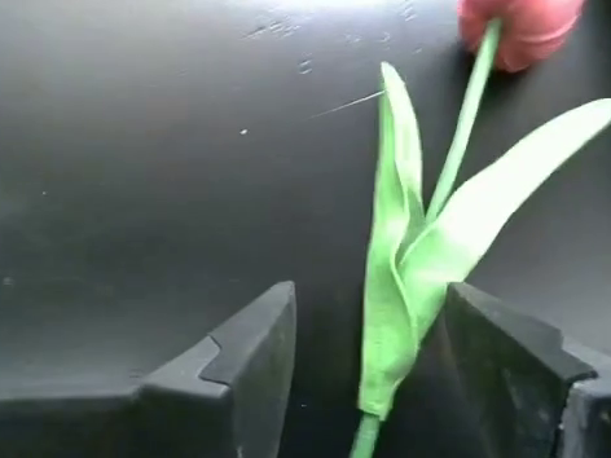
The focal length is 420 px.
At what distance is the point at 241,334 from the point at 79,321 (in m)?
0.080

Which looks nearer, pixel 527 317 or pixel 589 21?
pixel 527 317

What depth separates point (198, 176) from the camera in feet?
0.465

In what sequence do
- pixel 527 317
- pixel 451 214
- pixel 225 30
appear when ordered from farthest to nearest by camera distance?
pixel 225 30 → pixel 451 214 → pixel 527 317

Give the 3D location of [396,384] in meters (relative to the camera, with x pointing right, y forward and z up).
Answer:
(0.023, 0.106, -0.040)

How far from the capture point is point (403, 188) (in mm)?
113

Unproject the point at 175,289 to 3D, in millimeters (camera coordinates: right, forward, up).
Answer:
(-39, 132, -18)

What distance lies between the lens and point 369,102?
0.464 feet

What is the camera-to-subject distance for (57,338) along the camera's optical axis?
0.432 ft

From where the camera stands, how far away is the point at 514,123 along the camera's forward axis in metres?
0.129

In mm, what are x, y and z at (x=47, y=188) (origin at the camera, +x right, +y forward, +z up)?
(-84, 145, 13)

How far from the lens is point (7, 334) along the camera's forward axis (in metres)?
0.133

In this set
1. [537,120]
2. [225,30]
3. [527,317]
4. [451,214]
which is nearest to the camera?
[527,317]

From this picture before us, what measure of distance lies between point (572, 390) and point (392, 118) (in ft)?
0.285

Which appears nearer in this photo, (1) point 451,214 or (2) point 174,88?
(1) point 451,214

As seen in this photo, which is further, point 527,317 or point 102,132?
point 102,132

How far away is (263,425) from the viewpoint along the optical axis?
0.251 ft

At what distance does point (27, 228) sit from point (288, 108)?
93 millimetres

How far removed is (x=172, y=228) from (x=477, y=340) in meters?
0.097

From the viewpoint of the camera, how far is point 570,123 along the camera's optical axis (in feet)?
0.381

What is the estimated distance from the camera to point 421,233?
115 mm

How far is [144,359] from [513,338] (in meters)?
0.103

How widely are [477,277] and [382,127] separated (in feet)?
0.180
